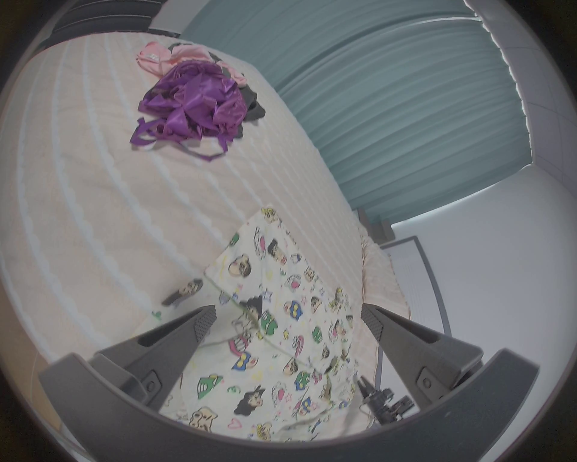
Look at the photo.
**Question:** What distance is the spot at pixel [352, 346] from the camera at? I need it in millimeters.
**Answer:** Approx. 493 mm

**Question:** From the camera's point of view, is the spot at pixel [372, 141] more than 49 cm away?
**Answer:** Yep

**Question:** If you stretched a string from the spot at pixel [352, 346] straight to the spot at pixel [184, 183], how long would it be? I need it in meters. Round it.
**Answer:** Approx. 0.73 m

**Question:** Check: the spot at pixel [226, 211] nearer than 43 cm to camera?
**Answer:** Yep

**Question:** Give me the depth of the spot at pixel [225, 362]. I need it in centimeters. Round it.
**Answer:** Approx. 18 cm

